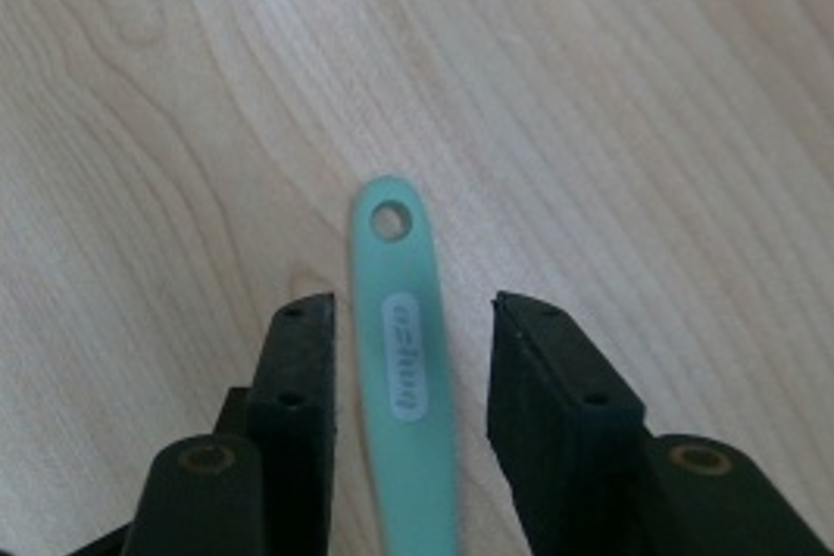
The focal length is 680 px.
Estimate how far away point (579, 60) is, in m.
0.135
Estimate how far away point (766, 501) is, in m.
0.064
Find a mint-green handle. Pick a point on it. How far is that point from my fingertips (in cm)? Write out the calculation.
Where the fingertips would meet: at (411, 358), depth ≈ 11.2 cm
Mint-green handle: at (398, 298), depth ≈ 13.5 cm
Forward = object depth - fingertip depth = 13.5 - 11.2 = 2.3 cm
Right of the fingertips ≈ -0.1 cm
Down from the fingertips ≈ -1.0 cm
Total distance = √(forward² + right² + down²) = √(2.3² + (-0.1)² + (-1.0)²) = 2.5 cm
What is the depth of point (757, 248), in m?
0.140
